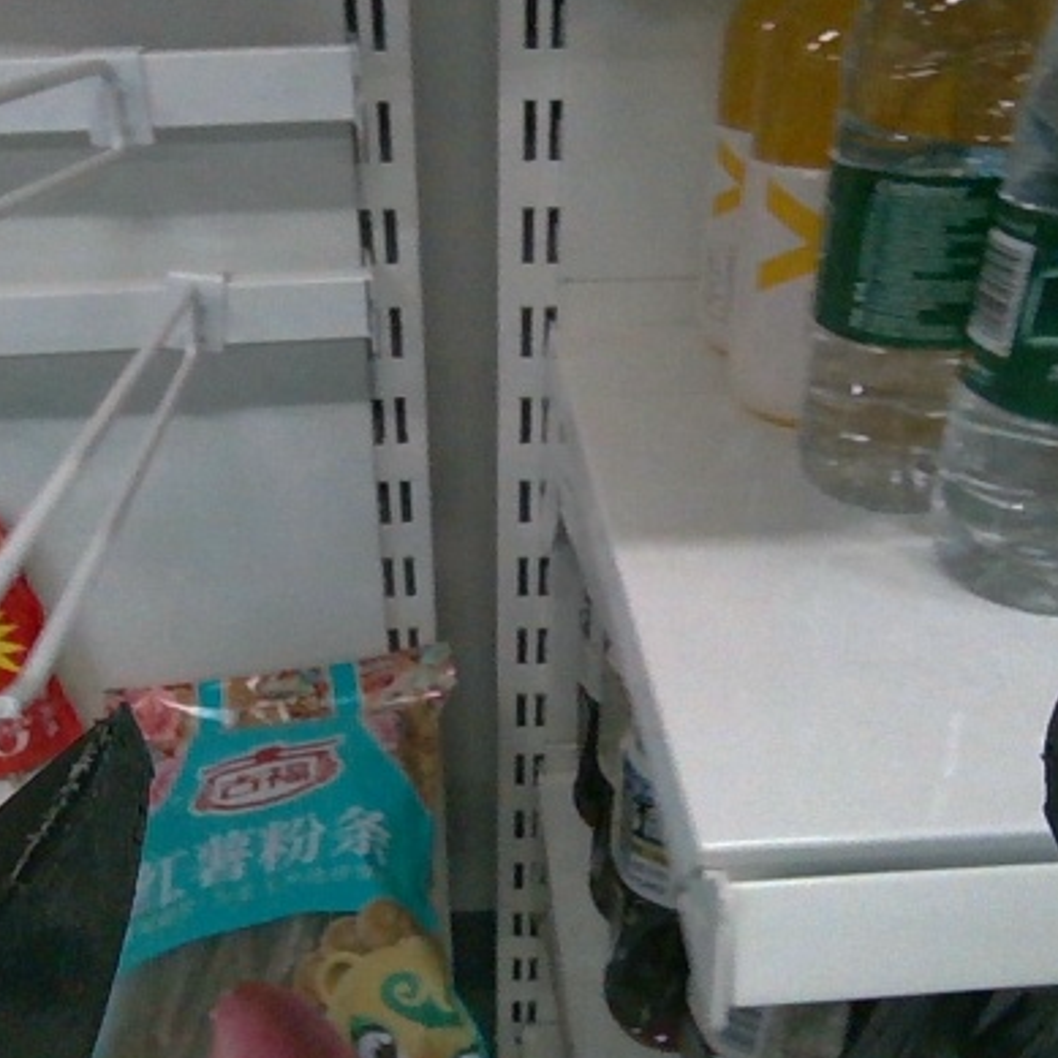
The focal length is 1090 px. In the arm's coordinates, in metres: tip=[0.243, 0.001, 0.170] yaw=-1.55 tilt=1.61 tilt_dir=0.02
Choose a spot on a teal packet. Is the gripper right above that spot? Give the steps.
Teal packet: at (289, 855)
Spot straight below the gripper: below the picture
Gap right in the picture: about -0.107 m
Gap up in the picture: about 0.283 m
Picture right, in the arm's axes = (cos(yaw), sin(yaw)) = (cos(-1.55), sin(-1.55)) = (0.021, -1.000)
Picture up, in the arm's axes = (-sin(yaw), cos(yaw)) = (1.000, 0.021)
Move = gap right * picture right + gap up * picture up = -0.107 * (0.021, -1.000) + 0.283 * (1.000, 0.021) = (0.281, 0.113) m
New position = tip + move = (0.243, 0.001) + (0.281, 0.113) = (0.524, 0.114) m
Length of the move = sqrt(0.281^2 + 0.113^2) = 0.303 m
Lined up (within 0.02 m)? 0.303 >= 0.02, so no
